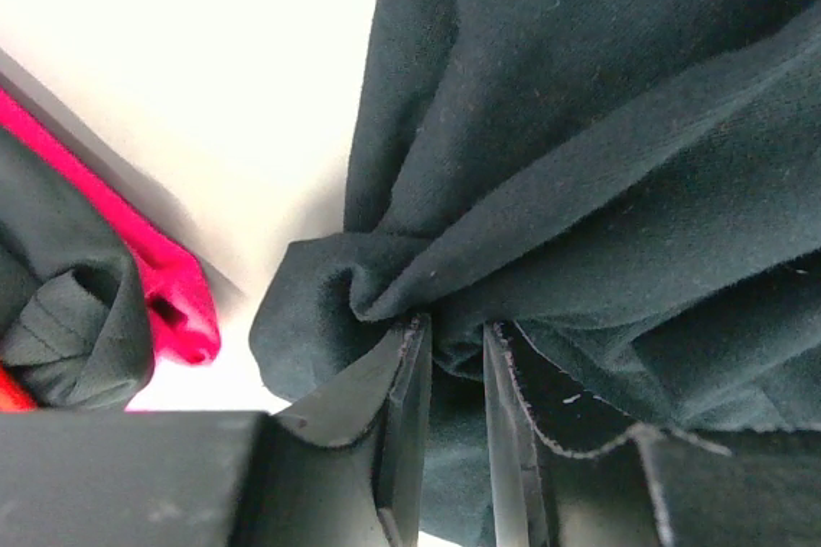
If you covered the half of the photo that does show the part of the red cloth at (179, 302), which half would stay visible, right or left? right
Suppose two copies of the black cloth at (628, 149) slid sideways at the same speed in opposite directions. Which way, right or left, is the one that exits the photo last going? left
Is less or more of the red cloth at (179, 302) found on the photo's right half than on its left half? less
